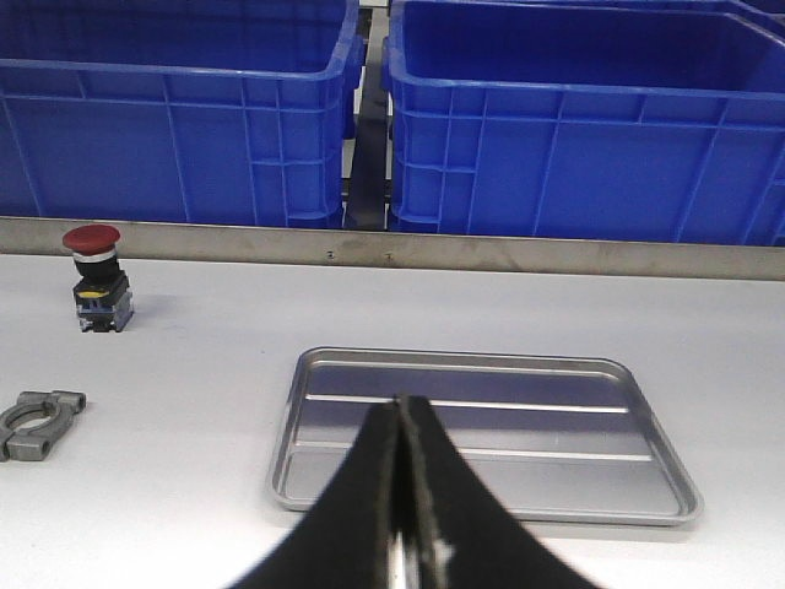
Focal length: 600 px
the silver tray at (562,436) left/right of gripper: Right.
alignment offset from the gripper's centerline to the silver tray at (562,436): 4.1 inches to the right; 6.1 inches down.
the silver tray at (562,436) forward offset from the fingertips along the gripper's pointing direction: 8.9 inches.
